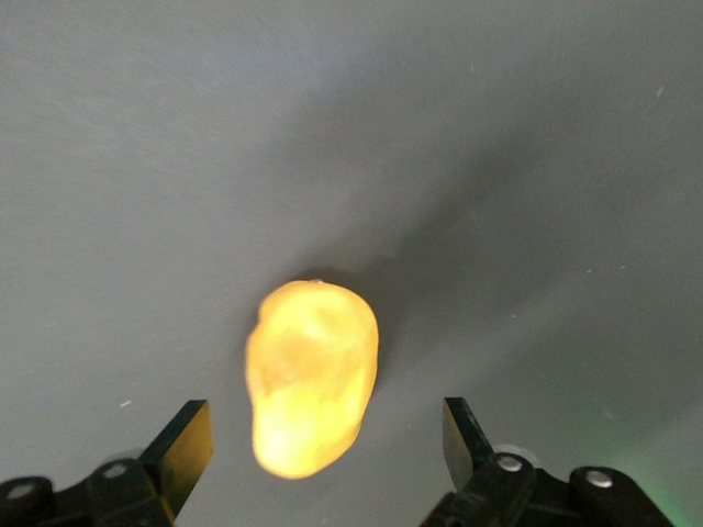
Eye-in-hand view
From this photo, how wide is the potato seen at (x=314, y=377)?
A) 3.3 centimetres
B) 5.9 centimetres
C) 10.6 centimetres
B
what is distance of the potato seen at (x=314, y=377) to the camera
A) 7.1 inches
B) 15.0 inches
A
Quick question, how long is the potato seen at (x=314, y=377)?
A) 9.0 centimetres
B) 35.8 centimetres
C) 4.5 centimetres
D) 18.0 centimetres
A
